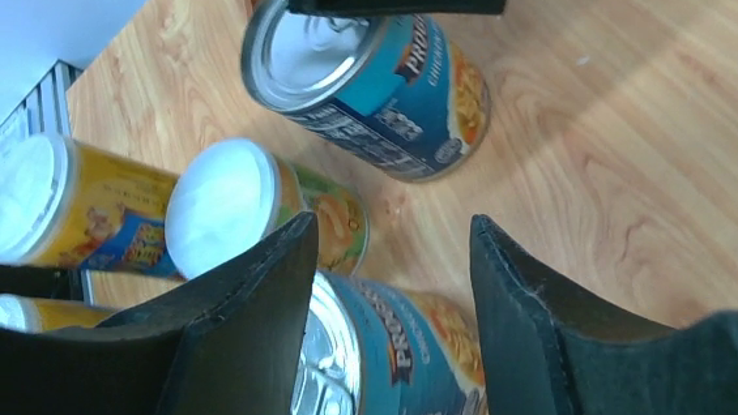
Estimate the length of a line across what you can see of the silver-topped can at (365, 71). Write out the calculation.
Actual span: about 13.4 cm
Opposite edges: (256, 11), (483, 136)
Span in the image = sqrt((483 - 256)^2 + (136 - 11)^2) = 259 px
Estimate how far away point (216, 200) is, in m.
0.256
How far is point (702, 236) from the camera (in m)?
0.221
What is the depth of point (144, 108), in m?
0.488
